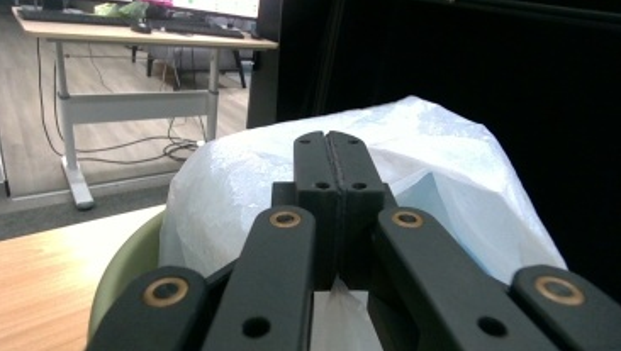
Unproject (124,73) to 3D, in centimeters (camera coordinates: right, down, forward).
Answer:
(-178.2, -97.6, 347.7)

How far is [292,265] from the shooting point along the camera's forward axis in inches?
2.49

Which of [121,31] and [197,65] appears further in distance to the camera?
[197,65]

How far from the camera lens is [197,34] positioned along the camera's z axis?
5.265ft

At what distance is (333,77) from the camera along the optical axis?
1627mm

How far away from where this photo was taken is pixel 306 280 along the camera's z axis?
0.198 feet

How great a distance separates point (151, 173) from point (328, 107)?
3.240 feet

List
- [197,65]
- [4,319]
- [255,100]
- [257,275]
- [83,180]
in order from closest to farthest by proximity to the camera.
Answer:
[257,275] → [4,319] → [83,180] → [255,100] → [197,65]

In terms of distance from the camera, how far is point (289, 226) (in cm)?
7.5

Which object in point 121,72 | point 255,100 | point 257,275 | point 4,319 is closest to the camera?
point 257,275

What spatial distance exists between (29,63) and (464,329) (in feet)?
14.02

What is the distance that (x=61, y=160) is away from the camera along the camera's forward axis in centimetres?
185.7

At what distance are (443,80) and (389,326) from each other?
1.39 metres

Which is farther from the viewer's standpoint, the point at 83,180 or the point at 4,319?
the point at 83,180

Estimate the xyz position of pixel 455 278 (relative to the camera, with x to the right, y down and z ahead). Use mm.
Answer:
(24, 17, 61)

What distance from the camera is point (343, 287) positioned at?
0.10m

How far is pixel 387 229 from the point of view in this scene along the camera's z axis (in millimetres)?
76

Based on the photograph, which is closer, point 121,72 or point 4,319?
point 4,319

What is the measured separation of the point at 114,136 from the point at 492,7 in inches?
83.29

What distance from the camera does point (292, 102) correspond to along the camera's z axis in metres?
1.87

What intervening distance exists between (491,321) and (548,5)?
1.21 meters

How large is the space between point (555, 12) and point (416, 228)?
3.848 feet

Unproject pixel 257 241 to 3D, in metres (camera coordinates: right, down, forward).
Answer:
(-0.010, 0.013, 0.070)
